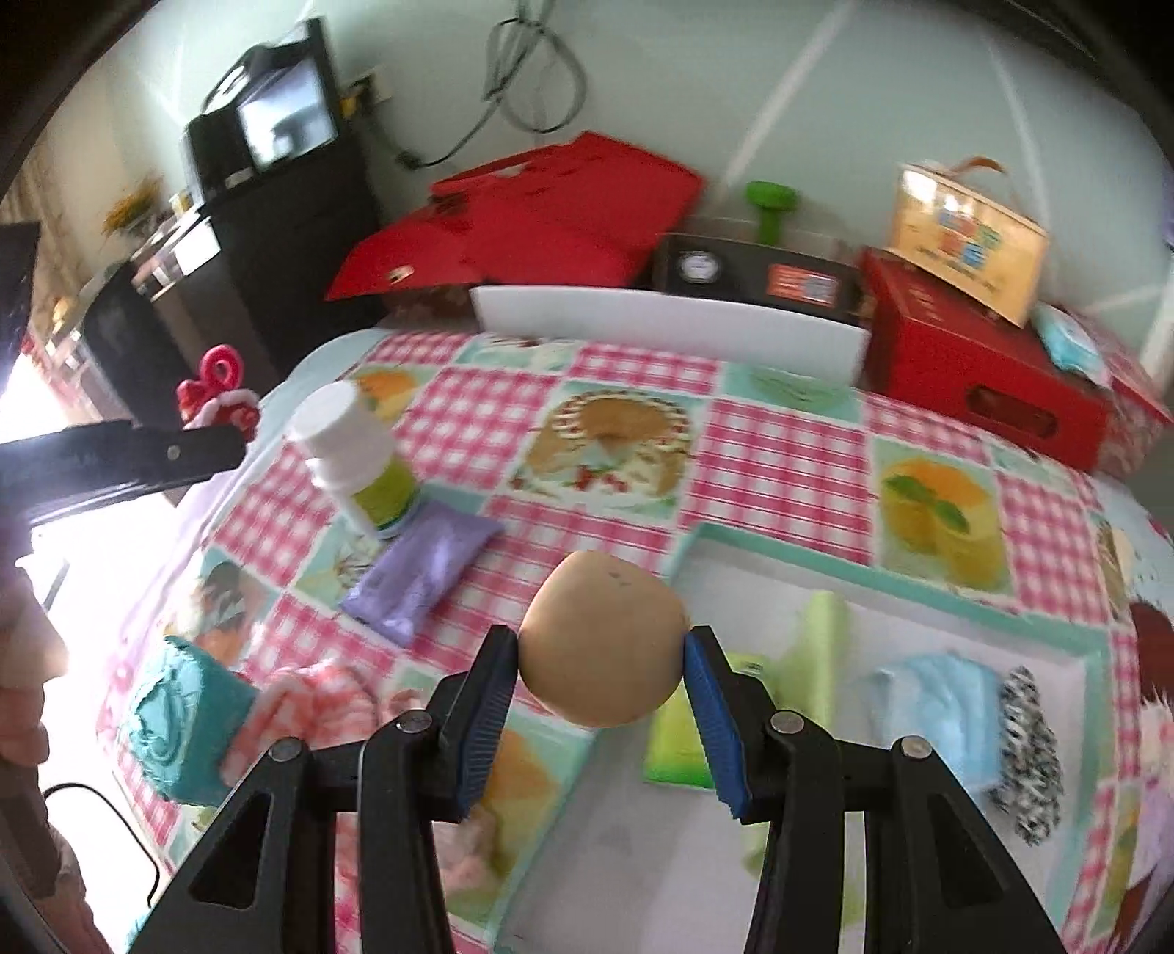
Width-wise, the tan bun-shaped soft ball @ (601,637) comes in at 1.8 inches.
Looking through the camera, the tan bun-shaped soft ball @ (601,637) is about 4.4 inches away.
